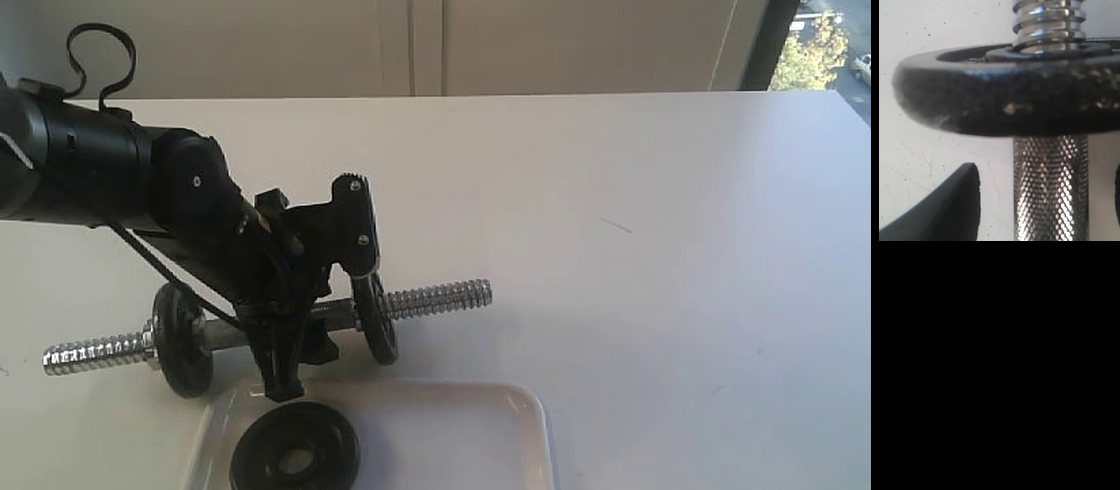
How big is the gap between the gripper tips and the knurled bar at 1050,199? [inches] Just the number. 1.1
